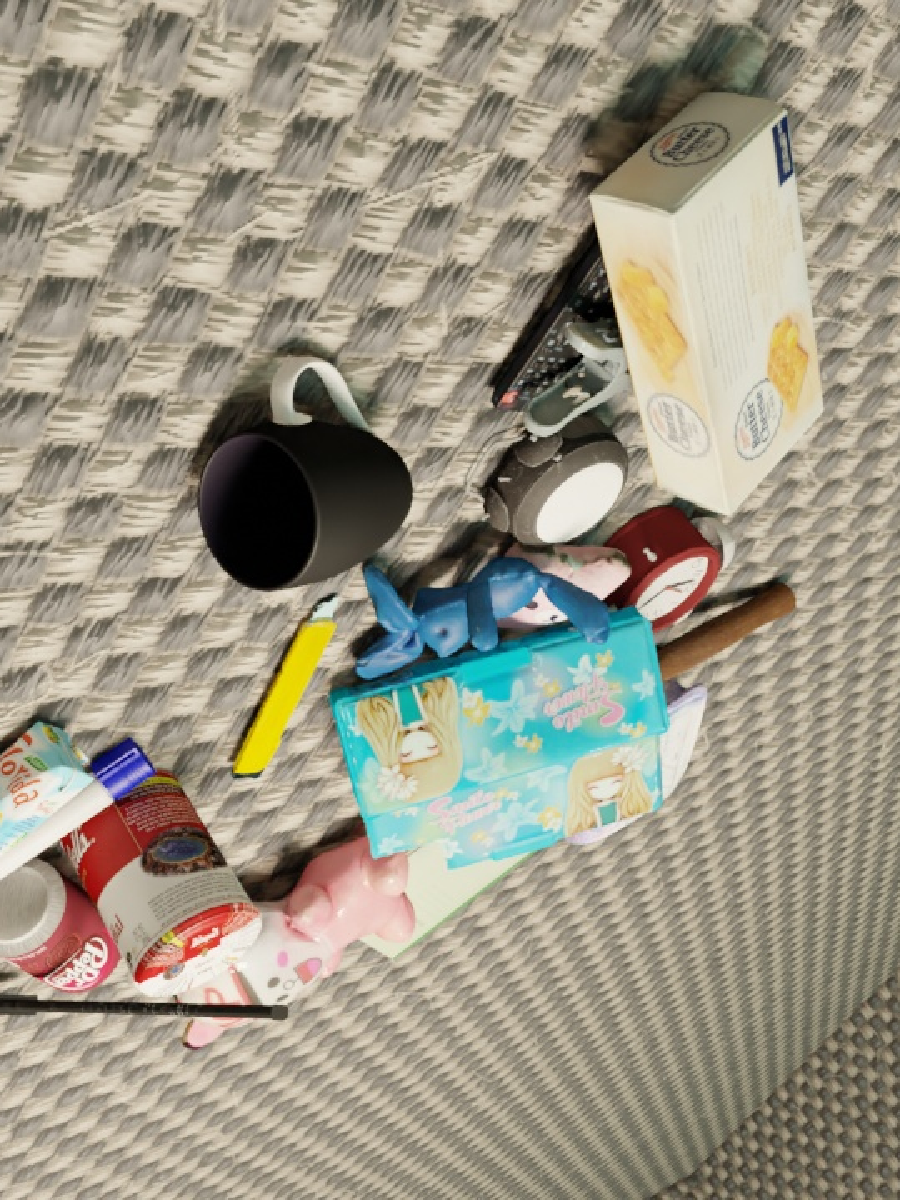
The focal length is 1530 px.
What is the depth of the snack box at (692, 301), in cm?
84.5
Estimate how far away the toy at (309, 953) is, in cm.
119.2
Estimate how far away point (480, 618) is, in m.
0.95
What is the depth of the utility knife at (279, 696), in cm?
99.8
